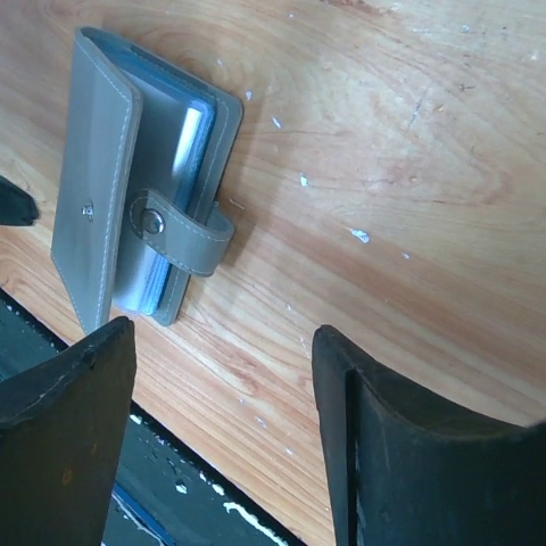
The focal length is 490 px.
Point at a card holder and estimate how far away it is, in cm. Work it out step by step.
Pixel: (141, 228)
Edge pixels: (134, 311), (162, 59)
Size in the image = √((162 − 134)² + (311 − 59)²) = 254 px
Physical size ≈ 9.8 cm
Distance from the camera = focal length × physical size / size in the image = 490 × 9.8 / 254 = 18.9 cm
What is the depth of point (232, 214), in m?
0.18
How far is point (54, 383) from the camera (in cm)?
9.6
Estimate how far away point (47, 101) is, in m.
0.23
